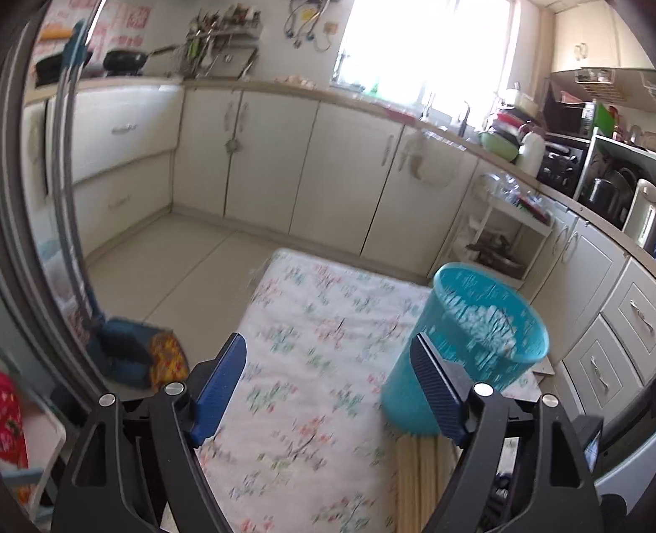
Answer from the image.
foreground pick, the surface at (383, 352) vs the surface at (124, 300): the surface at (383, 352)
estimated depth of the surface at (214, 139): 41.4in
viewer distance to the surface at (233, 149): 41.8in
